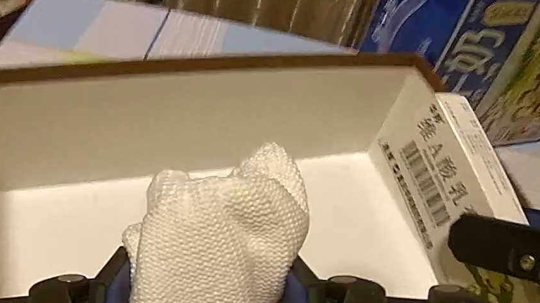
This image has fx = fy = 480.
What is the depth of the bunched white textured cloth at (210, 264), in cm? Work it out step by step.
True span ~ 4.4 cm
Opposite edges: (131, 263), (290, 266)
Span in the image = sqrt((290 - 131)**2 + (266 - 263)**2) = 159 px
Depth = focal length * true span / span in the image = 480 * 4.4 / 159 = 13.3 cm
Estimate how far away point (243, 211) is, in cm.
13.1
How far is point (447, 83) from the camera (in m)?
0.37
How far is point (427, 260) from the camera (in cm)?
36.1
